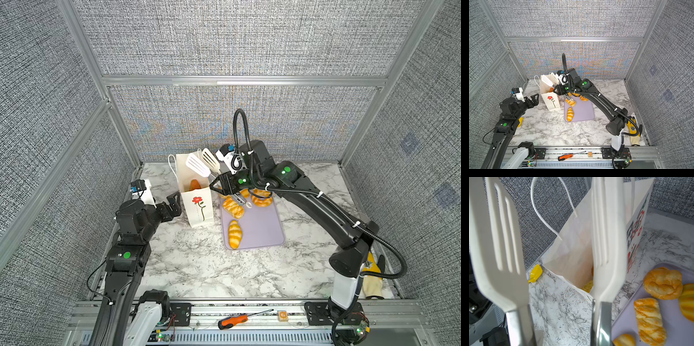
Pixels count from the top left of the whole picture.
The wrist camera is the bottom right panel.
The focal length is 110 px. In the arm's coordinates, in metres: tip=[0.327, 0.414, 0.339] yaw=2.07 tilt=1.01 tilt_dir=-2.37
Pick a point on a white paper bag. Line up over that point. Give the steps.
White paper bag: pixel (574, 243)
Spot straight below the gripper: (605, 332)
Gap right in the image ≈ -0.016 m
Gap up in the image ≈ 0.163 m
Image right, in the arm's axes = (cos(yaw), sin(yaw)) = (cos(2.07), sin(2.07)) = (-0.479, 0.878)
Image up, in the arm's axes = (-sin(yaw), cos(yaw)) = (-0.878, -0.479)
Move = gap right · image right + gap up · image up = -0.016 · (-0.479, 0.878) + 0.163 · (-0.878, -0.479) = (-0.135, -0.092) m
New position = tip + move = (0.327, 0.414) + (-0.135, -0.092) = (0.192, 0.322) m
Length of the move = √((-0.135)² + (-0.092)²) = 0.163 m
Lined up before the move (within 0.02 m)? 0.163 ≥ 0.02, so no
